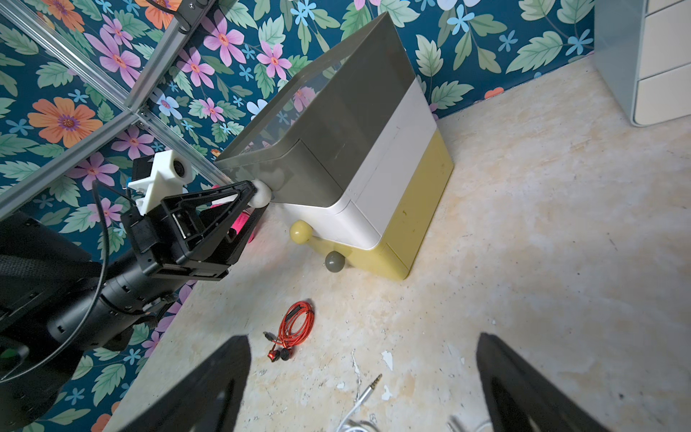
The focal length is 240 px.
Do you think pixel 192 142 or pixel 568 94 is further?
pixel 192 142

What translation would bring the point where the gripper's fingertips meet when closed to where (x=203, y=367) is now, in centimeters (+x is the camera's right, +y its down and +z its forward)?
(-4.7, -0.7, -2.2)

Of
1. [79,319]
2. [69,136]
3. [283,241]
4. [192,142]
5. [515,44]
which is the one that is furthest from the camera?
[192,142]

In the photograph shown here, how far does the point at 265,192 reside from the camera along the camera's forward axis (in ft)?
0.829

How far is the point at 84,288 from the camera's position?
0.215 m

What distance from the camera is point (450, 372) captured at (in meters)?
0.222

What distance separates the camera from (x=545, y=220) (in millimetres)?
256

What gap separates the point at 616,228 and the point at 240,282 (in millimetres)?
616

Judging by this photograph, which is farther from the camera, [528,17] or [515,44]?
[515,44]

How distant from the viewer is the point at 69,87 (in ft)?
1.976

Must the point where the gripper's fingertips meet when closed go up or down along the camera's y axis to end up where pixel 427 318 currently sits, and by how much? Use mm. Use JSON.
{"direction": "down", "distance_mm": 59}

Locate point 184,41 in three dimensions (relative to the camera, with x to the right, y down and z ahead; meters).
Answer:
(-0.366, -0.333, 0.511)

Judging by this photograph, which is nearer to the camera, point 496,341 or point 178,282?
point 496,341

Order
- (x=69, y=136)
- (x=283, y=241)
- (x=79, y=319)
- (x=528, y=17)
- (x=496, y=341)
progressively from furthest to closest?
(x=69, y=136) > (x=283, y=241) > (x=528, y=17) > (x=79, y=319) > (x=496, y=341)

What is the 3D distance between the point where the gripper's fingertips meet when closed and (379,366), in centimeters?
19.9

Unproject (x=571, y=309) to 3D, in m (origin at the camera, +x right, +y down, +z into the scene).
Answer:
(0.178, 0.077, 0.201)

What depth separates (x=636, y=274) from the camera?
0.626ft

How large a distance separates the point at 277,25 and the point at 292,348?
538mm

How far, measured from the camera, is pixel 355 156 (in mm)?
236

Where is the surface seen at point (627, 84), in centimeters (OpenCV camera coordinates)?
(28.2, -12.3, 25.1)

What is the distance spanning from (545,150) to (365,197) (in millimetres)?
244

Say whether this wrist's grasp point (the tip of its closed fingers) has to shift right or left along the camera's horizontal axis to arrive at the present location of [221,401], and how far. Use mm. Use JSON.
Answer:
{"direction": "left", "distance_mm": 46}

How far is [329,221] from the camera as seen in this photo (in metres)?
0.252

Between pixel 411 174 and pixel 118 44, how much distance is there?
0.775 metres

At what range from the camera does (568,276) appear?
215 millimetres

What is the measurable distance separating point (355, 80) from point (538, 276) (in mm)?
244

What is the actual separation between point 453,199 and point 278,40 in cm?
45.0
